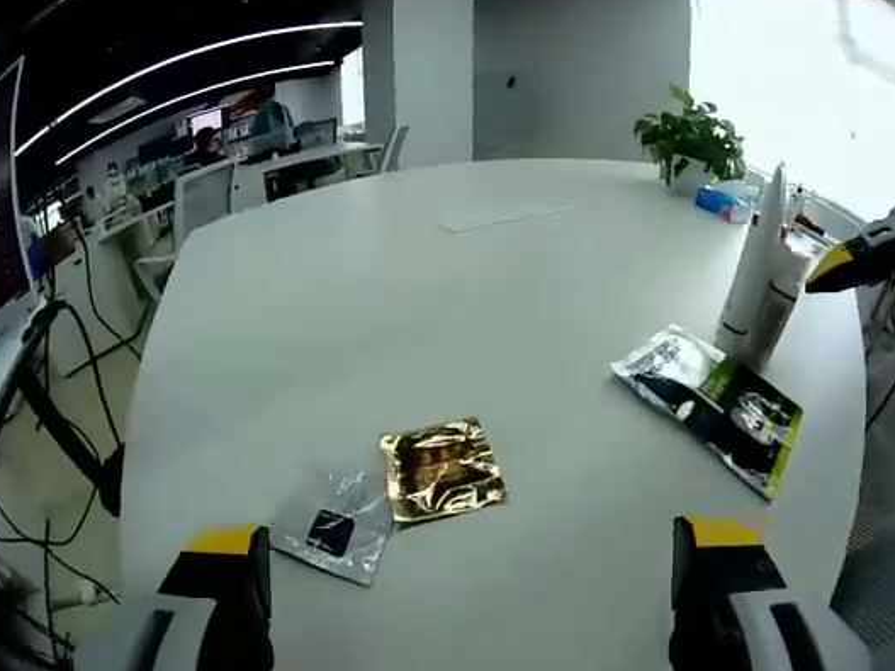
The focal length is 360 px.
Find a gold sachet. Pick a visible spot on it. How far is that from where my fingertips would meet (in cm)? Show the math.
Where the fingertips would meet: at (465, 498), depth: about 12.4 cm
Gold sachet: at (440, 471), depth: about 19.8 cm
Forward = object depth - fingertip depth = 19.8 - 12.4 = 7.4 cm
Right of the fingertips: about -1.5 cm
Down from the fingertips: about 1.3 cm
Distance = sqrt(forward^2 + right^2 + down^2) = sqrt(7.4^2 + (-1.5)^2 + 1.3^2) = 7.7 cm
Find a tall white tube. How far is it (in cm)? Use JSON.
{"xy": [758, 276], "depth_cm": 21.8}
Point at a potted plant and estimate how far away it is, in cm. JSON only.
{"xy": [690, 135], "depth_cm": 75.2}
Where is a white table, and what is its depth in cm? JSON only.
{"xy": [432, 294], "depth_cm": 35.5}
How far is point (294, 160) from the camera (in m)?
1.916
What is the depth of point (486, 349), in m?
0.287
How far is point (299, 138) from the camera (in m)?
2.856
